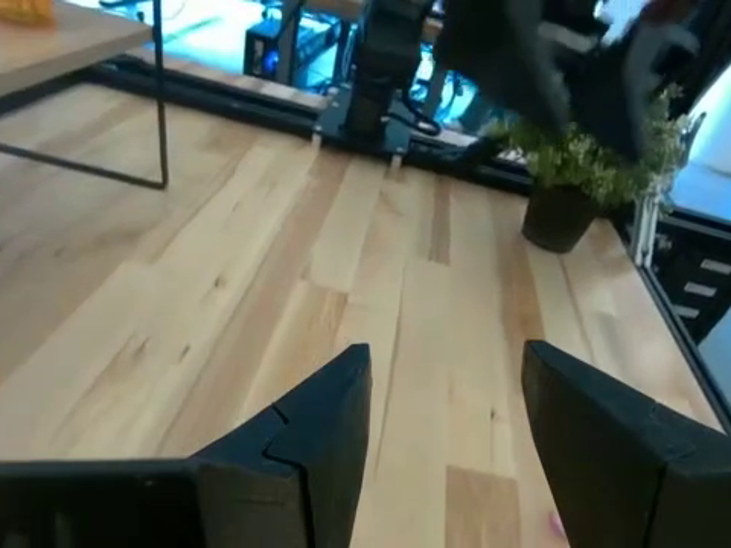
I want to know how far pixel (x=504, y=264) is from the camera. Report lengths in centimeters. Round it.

The depth is 51 centimeters.

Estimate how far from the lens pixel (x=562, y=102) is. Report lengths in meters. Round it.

Roughly 0.20 meters.

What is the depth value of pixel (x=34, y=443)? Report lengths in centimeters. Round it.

Depth: 27 centimeters.

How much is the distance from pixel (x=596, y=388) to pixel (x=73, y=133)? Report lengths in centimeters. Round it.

About 61 centimeters apart.

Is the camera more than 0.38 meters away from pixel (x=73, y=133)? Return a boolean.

True

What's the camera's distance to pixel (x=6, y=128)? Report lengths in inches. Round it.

Its depth is about 21 inches.

